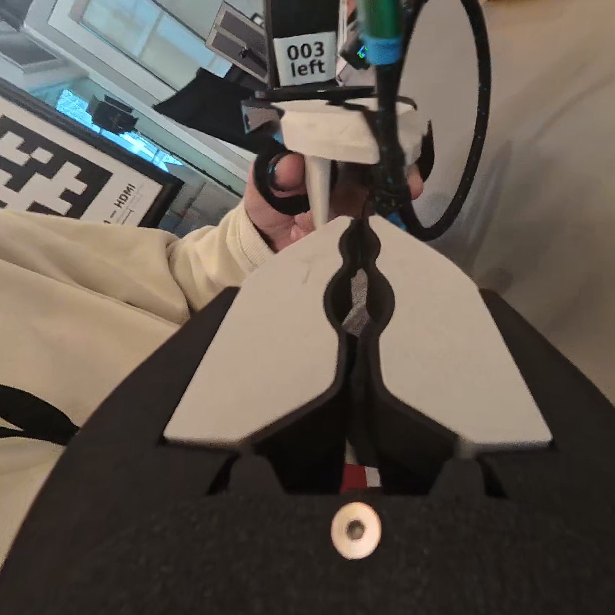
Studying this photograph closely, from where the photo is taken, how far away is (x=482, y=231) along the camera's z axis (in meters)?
0.22

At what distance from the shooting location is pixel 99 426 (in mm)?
74

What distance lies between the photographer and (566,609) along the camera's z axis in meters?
0.04

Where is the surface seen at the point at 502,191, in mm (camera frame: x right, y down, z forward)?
(117, -70, 217)

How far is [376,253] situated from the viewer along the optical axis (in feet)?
0.35

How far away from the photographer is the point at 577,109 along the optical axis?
0.19 m

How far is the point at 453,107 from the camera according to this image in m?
0.32

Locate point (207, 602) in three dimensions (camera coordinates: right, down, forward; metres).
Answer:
(-0.010, 0.031, 0.050)

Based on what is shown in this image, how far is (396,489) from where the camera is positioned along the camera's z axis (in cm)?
19.8

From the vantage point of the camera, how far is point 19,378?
29.4cm

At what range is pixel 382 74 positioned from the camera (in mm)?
106

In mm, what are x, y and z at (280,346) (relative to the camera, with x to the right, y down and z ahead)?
(-4, 6, 83)

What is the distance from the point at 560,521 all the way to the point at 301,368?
4.6 cm
